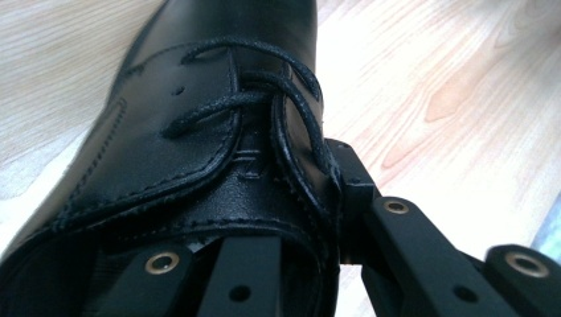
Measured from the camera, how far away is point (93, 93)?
155mm

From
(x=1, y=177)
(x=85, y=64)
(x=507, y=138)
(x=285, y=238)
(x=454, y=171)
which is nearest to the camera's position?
(x=285, y=238)

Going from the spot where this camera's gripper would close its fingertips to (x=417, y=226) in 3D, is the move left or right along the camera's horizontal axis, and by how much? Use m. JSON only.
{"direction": "right", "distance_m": 0.023}

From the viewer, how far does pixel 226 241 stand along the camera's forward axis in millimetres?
63

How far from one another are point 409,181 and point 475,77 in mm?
129

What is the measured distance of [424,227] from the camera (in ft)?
0.22

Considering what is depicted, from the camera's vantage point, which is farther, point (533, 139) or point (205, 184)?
point (533, 139)

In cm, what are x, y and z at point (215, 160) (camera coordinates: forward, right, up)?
(7.1, -1.6, 0.0)

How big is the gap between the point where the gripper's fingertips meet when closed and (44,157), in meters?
0.13

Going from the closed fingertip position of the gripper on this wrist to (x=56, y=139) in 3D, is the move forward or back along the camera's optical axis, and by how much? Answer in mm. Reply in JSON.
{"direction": "forward", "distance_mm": 33}

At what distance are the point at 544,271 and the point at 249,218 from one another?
0.06 meters

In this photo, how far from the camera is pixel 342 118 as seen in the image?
0.20 meters

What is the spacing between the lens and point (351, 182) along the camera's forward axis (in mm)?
78

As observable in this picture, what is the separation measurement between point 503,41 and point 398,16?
12.1 cm

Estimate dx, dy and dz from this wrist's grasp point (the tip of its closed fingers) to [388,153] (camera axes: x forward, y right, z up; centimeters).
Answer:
(9.1, 6.6, 0.5)

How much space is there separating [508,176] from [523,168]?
2.1 cm

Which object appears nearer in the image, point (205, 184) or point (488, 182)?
point (205, 184)

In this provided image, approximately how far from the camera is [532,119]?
0.26 m

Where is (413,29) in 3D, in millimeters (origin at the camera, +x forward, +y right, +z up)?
(242, 112, 109)

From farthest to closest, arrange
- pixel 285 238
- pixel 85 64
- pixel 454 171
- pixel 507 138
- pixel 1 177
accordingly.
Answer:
1. pixel 507 138
2. pixel 454 171
3. pixel 85 64
4. pixel 1 177
5. pixel 285 238

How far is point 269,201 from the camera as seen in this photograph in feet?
0.23

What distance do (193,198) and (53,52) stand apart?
149mm

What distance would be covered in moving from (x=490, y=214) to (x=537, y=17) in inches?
9.34

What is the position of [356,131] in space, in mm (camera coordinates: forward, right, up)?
(199, 53, 19)

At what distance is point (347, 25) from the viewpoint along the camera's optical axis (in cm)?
22.1

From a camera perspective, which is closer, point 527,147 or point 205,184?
point 205,184

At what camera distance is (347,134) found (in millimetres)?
196
